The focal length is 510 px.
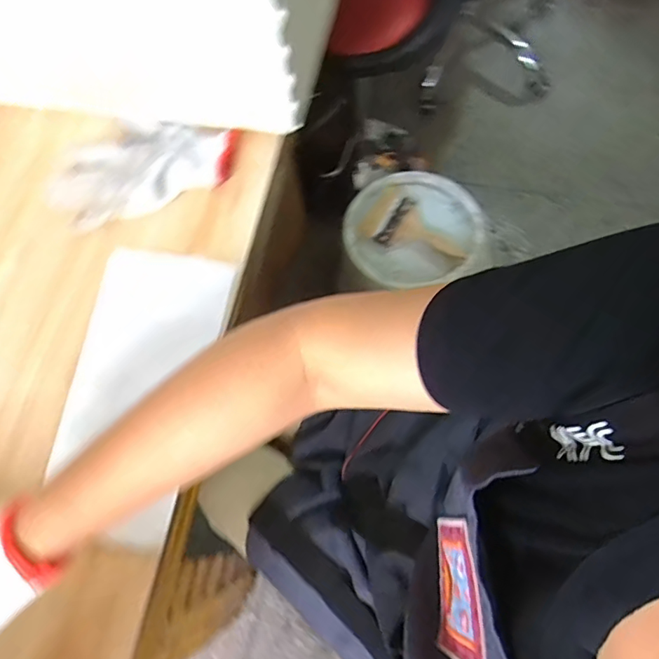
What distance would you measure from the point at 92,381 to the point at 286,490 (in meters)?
0.253

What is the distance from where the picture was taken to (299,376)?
319 millimetres

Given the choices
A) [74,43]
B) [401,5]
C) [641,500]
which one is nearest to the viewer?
[641,500]

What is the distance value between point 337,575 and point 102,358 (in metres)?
0.320

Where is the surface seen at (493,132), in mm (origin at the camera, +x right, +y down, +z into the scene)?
(486, -580, 1499)

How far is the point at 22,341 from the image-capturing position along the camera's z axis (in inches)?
20.05

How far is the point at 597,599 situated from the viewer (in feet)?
0.672

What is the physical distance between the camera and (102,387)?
46.5cm

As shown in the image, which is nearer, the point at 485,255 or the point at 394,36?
the point at 485,255

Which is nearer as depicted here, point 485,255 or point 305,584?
point 305,584

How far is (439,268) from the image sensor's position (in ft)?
2.927

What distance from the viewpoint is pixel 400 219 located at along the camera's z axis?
914mm

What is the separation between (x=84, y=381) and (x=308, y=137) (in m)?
1.133

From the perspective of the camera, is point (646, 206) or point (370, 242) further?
point (646, 206)

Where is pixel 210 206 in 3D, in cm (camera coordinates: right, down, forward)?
(-12.4, -12.9, 54.0)

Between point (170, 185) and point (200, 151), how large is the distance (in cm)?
5.1

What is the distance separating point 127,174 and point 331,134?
0.959 m

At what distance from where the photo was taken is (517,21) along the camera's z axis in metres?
1.838

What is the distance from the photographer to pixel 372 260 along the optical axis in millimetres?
921

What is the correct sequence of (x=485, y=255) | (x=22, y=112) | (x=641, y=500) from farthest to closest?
(x=485, y=255) > (x=22, y=112) > (x=641, y=500)

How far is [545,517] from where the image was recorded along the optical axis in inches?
9.44

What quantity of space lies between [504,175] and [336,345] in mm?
1353

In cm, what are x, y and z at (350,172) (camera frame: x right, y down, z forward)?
(5.9, -44.1, 143.4)
